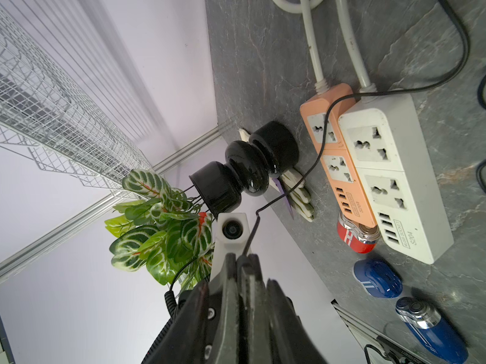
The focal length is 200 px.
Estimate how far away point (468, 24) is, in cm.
11.8
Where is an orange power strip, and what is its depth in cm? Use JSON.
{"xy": [336, 159], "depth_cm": 23.4}
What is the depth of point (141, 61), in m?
0.430
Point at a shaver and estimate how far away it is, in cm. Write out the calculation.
Position in the image: (432, 329)
Edge pixels: (419, 341), (445, 319)
Size in the image = √((445 - 419)² + (341 - 319)²) = 34 px
Actual size ≈ 4.7 cm
Depth = focal length × actual size / size in the image = 200 × 4.7 / 34 = 27.6 cm
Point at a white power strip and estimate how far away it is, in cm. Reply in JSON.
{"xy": [379, 125], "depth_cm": 16.7}
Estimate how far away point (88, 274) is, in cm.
70.1
